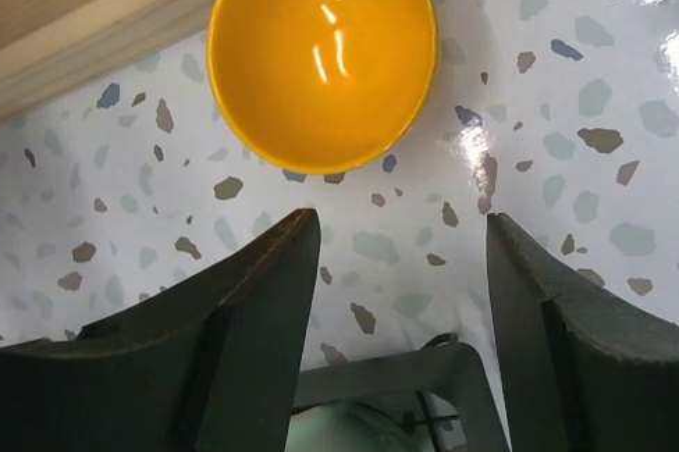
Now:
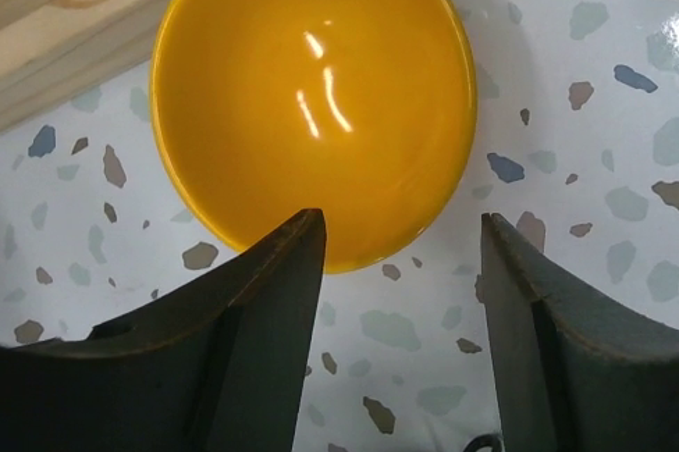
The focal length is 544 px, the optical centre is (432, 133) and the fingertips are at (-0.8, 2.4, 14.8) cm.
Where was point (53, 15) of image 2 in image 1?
out of view
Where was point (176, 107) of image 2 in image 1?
[225, 57]
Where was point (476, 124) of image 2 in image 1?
[446, 82]
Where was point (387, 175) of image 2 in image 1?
[376, 110]
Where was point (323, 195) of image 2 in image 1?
[328, 126]
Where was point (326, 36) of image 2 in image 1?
[337, 9]
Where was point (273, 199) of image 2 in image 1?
[292, 127]
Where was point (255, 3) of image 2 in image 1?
out of view
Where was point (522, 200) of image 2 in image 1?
[480, 143]
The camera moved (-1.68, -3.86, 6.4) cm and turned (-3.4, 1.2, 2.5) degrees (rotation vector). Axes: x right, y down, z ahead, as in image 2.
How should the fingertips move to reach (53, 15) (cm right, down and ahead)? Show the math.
In image 1: out of view, so can't triangulate
Depth ≈ 19.5 cm
Right of the camera ≈ -13.8 cm
Down from the camera ≈ -4.3 cm
Offset = (right, down, depth) - fingertips = (-13.8, -4.3, 19.5) - (-0.8, 2.4, 14.8) = (-13.0, -6.7, 4.7) cm
Between the fingers? no
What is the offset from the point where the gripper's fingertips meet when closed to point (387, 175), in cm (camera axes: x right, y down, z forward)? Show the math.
In image 1: (376, 110)
Lens distortion: small
Without the rotation = (376, 110) rotated by (3.4, -1.2, -2.5) degrees = (363, 80)
Shift in y = 80 - 175 = -95 px
Pixels from centre = 80 - 133 = -53 px
Depth = (focal length * move down - pixels from centre * move ahead) / shift = (544 * (-3.86) - (-53) * 6.4) / (-95) = (-2099.84 - (-339.2)) / (-95) = -1760.64 / (-95) = 18.5 cm
Right of the camera = (x - centre x) * depth / focal length = (387 - 432) * 18.5 / 544 = -1.5 cm
Down from the camera = (y - centre y) * depth / focal length = (175 - 133) * 18.5 / 544 = 1.4 cm
Offset = (right, down, depth) - fingertips = (-1.5, 1.4, 18.5) - (-0.8, 2.4, 14.8) = (-0.7, -1.0, 3.7) cm
Between the fingers? no
